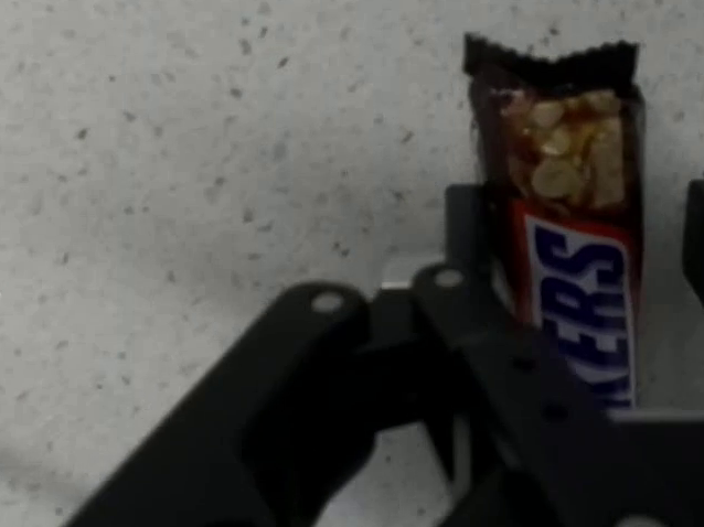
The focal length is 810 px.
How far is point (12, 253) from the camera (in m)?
0.178
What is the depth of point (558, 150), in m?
0.149
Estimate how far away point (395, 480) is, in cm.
19.0
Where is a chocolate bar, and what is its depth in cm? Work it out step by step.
Pixel: (560, 108)
Edge pixels: (491, 221), (641, 221)
Apparent size = 641 - 491 = 150 px
Actual size ~ 2.9 cm
Depth = focal length * actual size / apparent size = 810 * 2.9 / 150 = 15.7 cm
